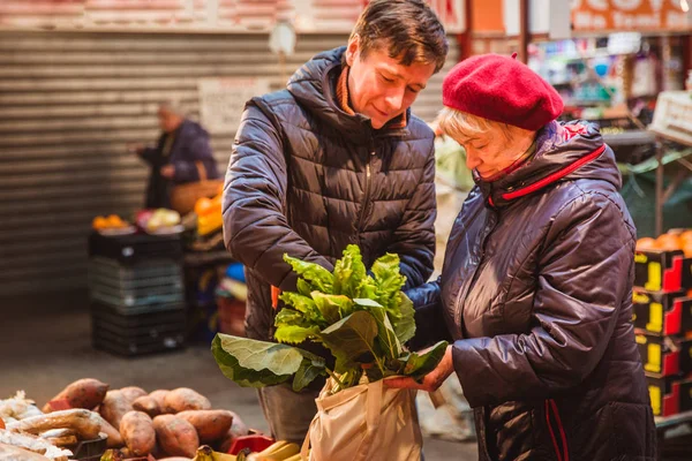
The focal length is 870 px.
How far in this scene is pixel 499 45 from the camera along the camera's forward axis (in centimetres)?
1191

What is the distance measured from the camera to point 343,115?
8.28 ft

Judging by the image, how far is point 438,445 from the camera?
16.8 feet

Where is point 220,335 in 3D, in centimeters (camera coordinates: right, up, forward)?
(-30, -25, 209)

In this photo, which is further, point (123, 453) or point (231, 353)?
point (123, 453)

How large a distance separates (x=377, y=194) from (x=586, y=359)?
861 millimetres

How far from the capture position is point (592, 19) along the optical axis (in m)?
6.10

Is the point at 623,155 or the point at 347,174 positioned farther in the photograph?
the point at 623,155

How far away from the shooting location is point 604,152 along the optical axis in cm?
219

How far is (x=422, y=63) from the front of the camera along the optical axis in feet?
7.84

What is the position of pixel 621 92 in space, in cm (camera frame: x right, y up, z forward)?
(358, 179, 1137)

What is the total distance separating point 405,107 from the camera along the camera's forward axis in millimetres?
2549

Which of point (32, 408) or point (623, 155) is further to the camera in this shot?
point (623, 155)

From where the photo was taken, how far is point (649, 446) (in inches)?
88.2

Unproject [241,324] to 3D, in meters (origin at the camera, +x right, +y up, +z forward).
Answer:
(-0.84, -0.76, 7.05)

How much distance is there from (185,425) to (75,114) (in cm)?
791

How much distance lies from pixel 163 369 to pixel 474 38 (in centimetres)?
676

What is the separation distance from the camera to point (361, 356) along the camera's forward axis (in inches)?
83.0

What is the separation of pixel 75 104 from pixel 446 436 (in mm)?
6808

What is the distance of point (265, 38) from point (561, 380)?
9674mm

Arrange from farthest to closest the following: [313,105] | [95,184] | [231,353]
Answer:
[95,184] → [313,105] → [231,353]

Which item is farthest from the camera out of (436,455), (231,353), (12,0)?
(12,0)

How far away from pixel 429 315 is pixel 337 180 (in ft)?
1.58
